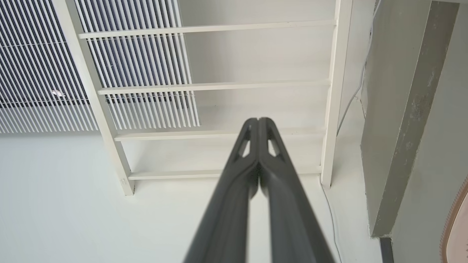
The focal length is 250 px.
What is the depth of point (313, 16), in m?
0.95
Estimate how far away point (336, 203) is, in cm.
98.4
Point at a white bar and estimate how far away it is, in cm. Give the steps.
Pixel: (308, 23)
Endpoints: (78, 35), (334, 21)
Size in the image = sqrt((334 - 78)^2 + (35 - 21)^2) = 256 px
True size ≈ 80.9 cm
Distance from the camera = focal length * true size / size in the image = 250 * 80.9 / 256 = 79.0 cm
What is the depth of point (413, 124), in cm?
71.3
